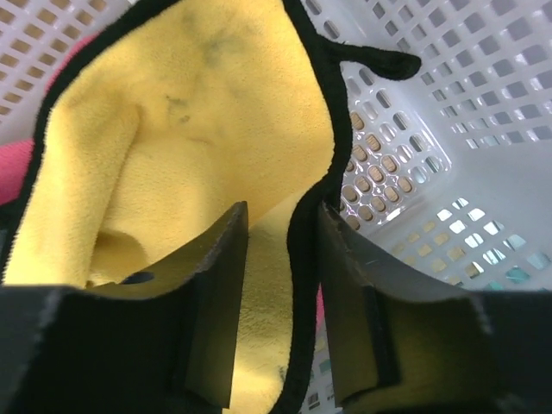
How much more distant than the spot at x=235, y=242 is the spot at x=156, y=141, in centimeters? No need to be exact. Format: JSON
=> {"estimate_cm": 5}
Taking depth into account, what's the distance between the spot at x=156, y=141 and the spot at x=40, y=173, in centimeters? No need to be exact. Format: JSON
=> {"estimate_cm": 5}
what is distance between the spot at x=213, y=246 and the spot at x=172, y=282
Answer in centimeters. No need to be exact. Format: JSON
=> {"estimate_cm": 3}
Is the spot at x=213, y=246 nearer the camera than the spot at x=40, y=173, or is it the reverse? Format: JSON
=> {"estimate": "spot at x=213, y=246"}
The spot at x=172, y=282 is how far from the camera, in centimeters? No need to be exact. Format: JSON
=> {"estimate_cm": 7}
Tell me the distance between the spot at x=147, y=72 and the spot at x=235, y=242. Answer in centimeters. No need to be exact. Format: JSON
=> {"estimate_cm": 10}
